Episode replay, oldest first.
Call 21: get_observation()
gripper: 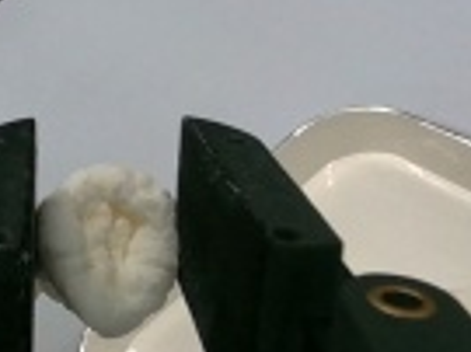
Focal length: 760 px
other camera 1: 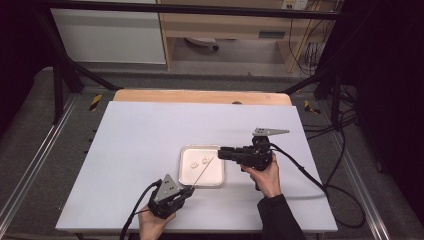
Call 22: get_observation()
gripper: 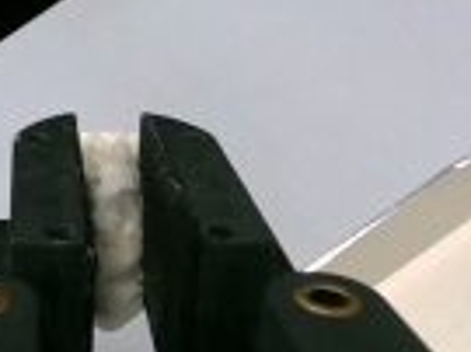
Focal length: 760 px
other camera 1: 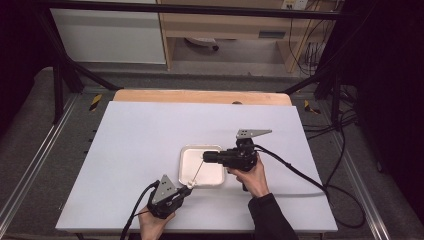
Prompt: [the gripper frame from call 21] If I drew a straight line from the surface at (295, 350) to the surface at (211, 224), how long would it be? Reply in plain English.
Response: roughly 1.8cm

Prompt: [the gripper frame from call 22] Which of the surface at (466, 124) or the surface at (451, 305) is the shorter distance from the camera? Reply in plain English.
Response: The surface at (451, 305) is nearer.

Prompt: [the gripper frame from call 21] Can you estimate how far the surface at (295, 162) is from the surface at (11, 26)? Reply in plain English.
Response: Around 28.8cm, point to point.

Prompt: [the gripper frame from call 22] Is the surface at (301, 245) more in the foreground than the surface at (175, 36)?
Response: Yep

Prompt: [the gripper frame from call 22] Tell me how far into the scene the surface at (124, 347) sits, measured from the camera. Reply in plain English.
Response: It's roughly 29.2cm from the lens.

